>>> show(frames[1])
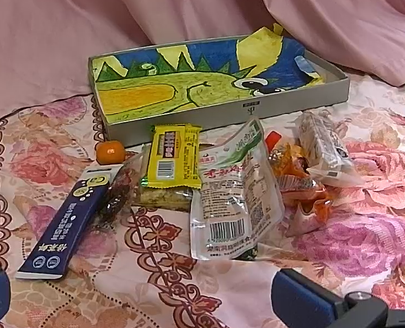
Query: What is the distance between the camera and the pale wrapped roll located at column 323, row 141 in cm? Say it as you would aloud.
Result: forty-one centimetres
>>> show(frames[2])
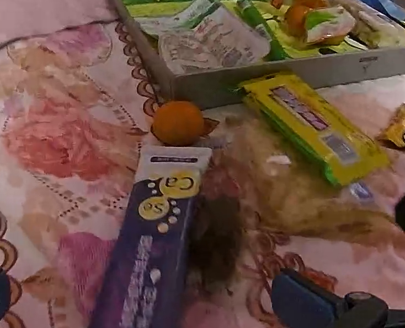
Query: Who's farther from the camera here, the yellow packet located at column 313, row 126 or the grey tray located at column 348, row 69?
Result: the grey tray
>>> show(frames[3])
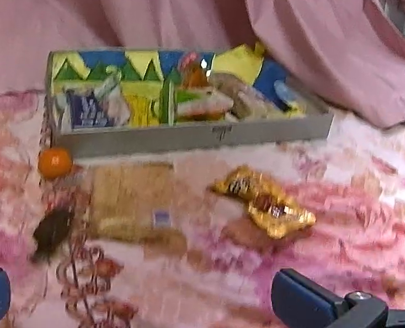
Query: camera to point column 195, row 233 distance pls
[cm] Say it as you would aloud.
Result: thirty-five centimetres
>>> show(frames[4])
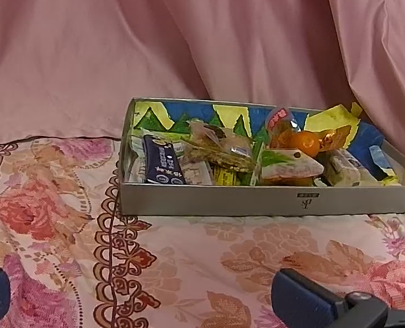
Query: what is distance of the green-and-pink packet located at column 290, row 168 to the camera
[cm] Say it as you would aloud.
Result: forty-three centimetres
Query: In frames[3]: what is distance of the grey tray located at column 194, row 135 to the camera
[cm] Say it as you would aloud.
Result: forty-five centimetres
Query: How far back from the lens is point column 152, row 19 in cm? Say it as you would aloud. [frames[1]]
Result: sixty-six centimetres
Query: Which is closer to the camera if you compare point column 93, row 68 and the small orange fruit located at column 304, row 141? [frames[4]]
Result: the small orange fruit located at column 304, row 141
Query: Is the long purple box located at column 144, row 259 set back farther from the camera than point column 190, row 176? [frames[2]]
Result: no
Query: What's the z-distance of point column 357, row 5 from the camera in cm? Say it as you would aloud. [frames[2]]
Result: forty-one centimetres
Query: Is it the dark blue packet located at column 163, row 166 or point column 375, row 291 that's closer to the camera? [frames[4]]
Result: point column 375, row 291
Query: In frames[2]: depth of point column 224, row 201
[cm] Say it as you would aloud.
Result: twenty-three centimetres
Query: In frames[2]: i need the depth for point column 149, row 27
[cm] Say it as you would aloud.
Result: thirty-eight centimetres
